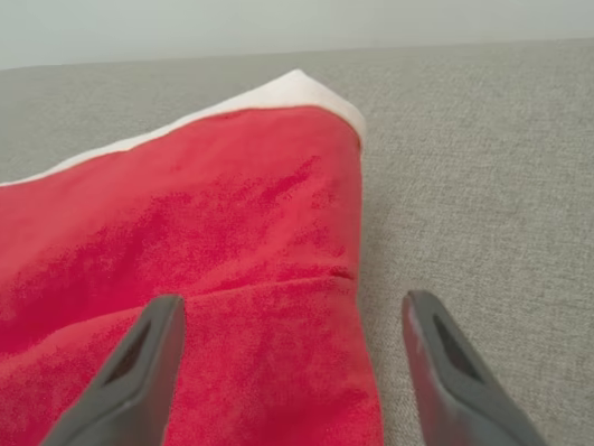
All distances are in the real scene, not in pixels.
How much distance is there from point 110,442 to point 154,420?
0.01 metres

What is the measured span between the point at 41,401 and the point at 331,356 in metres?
0.08

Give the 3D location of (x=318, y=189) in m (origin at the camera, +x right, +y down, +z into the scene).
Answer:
(0.006, -0.010, 0.168)

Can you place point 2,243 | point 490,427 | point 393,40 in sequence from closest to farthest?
1. point 490,427
2. point 2,243
3. point 393,40

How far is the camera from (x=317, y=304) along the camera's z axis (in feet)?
0.49

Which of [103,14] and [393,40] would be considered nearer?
[393,40]

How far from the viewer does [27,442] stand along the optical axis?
14.3 centimetres

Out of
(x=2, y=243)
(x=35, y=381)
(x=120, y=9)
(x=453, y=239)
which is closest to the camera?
(x=35, y=381)

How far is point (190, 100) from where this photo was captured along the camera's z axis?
395 millimetres

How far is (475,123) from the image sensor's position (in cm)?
26.4

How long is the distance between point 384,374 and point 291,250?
0.05 m

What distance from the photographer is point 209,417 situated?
137 mm

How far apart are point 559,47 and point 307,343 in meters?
0.25

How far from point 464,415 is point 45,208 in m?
0.15

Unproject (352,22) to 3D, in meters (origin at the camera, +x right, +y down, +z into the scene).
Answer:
(0.051, -0.182, 0.528)

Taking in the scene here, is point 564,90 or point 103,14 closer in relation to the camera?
point 564,90

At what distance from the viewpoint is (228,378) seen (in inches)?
5.52

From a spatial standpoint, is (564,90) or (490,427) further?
(564,90)

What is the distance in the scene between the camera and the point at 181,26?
2.031 ft

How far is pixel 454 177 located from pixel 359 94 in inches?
4.19

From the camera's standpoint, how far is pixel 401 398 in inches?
6.49

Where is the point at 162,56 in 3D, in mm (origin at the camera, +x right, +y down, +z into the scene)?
(-153, -188, 657)

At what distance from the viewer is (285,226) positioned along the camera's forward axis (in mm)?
161
